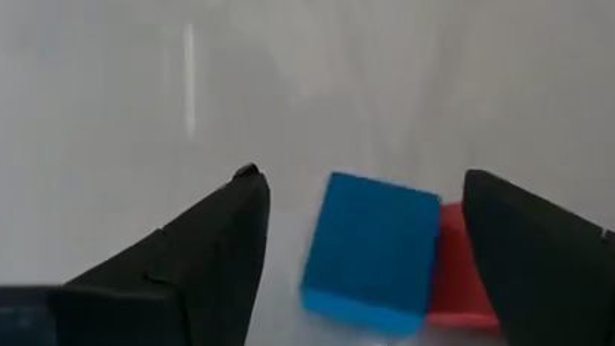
Estimate depth: the red block at x=461, y=287.
approx. 119 millimetres
What left-right shift would put the TCP in line with the red block at x=461, y=287?
24 millimetres to the right
left/right + up/down from the gripper axis to the bright blue block at x=364, y=249
1 millimetre to the left, then 15 millimetres down
